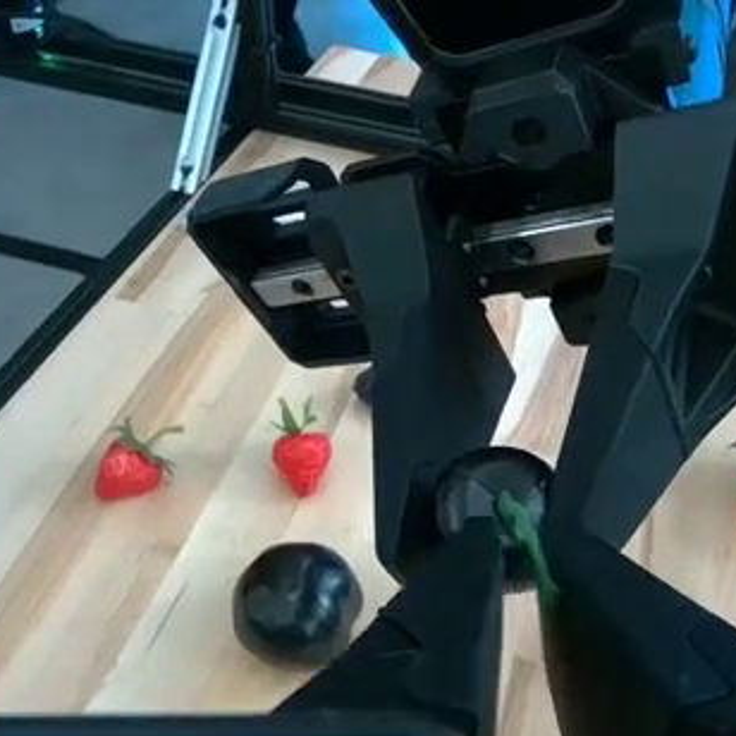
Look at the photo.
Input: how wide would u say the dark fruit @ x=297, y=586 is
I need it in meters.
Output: 0.056 m
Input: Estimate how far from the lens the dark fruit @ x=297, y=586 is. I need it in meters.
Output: 0.341 m
